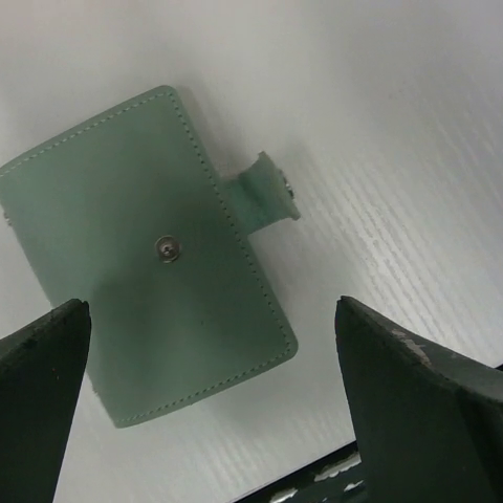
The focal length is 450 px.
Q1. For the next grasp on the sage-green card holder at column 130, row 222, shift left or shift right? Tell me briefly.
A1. Confirmed: left.

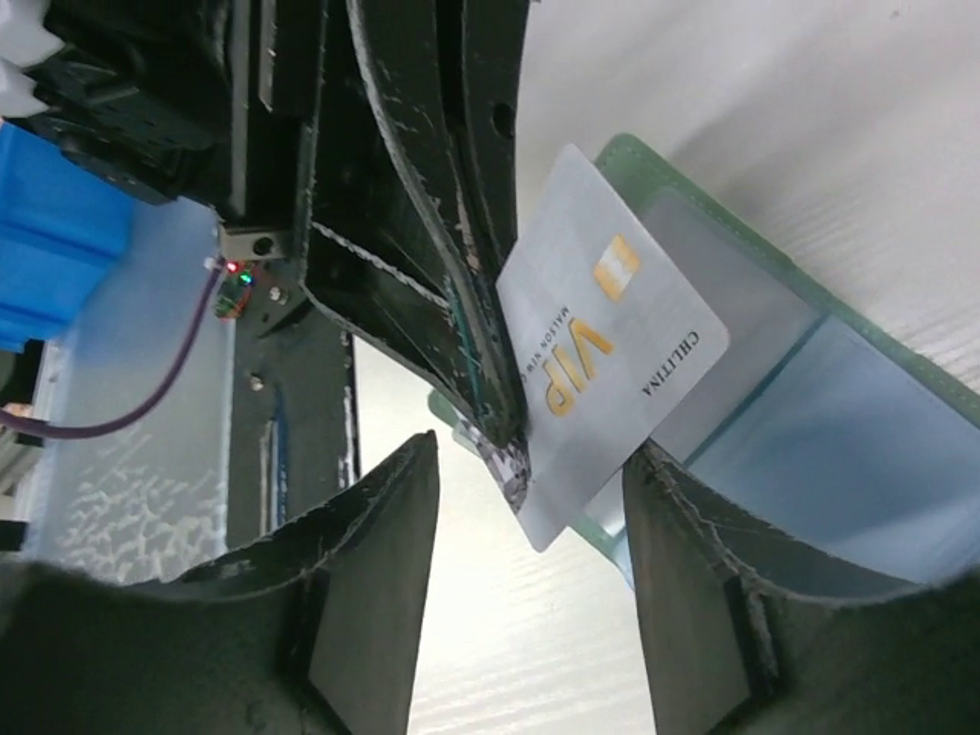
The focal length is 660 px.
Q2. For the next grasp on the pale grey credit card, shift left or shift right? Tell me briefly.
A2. Confirmed: right.

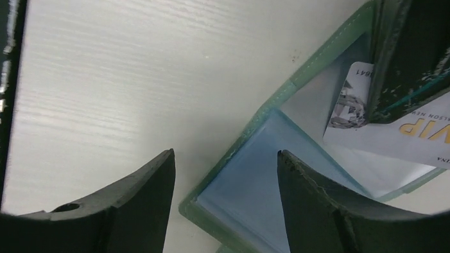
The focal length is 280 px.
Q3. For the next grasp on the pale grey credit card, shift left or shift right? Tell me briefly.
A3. Confirmed: right.

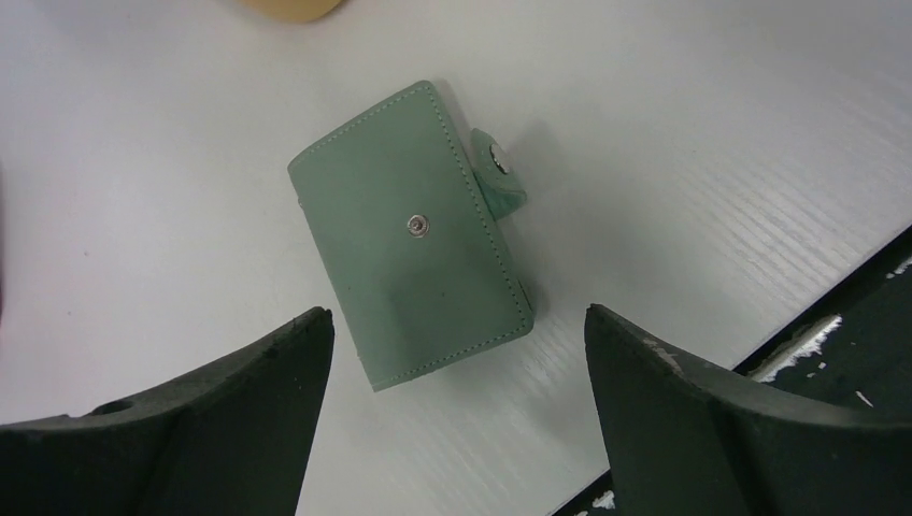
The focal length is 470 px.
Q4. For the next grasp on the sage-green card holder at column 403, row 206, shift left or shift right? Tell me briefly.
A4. Confirmed: left.

